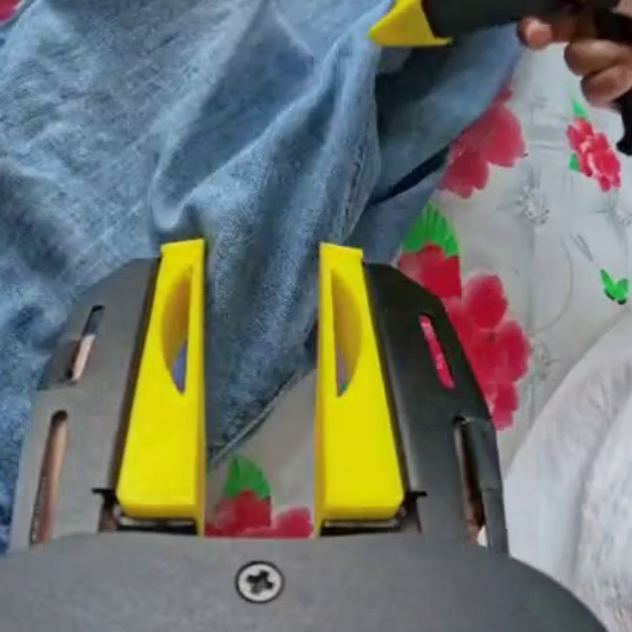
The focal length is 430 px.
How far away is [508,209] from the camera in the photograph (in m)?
0.293

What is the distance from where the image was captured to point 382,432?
0.079 metres

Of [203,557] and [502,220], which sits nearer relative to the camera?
[203,557]

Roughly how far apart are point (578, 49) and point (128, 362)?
236 mm

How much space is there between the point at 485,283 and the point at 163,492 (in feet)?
0.837

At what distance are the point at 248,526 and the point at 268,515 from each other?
0.012 m

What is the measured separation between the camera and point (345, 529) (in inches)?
2.79

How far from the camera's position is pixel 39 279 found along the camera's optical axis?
172 millimetres

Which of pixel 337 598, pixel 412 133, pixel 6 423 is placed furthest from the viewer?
pixel 412 133

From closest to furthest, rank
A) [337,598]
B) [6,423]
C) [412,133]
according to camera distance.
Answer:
[337,598], [6,423], [412,133]

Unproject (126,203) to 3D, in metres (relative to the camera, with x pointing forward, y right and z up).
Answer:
(0.184, -0.088, 0.051)

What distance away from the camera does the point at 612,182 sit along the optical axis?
33.9 cm

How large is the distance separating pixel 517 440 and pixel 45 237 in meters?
0.298

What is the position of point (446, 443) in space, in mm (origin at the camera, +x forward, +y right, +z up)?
(78, 24, -24)

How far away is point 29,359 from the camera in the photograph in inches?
6.50

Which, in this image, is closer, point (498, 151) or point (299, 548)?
point (299, 548)

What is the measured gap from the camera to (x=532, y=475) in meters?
0.257

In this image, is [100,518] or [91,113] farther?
[91,113]

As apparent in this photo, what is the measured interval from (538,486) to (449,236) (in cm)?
17.2

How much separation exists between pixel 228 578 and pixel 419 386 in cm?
5.2

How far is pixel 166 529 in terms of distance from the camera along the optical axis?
0.065 metres

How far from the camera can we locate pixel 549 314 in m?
0.290

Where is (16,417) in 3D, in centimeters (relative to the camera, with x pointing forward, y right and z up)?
(15.7, -12.6, -4.8)
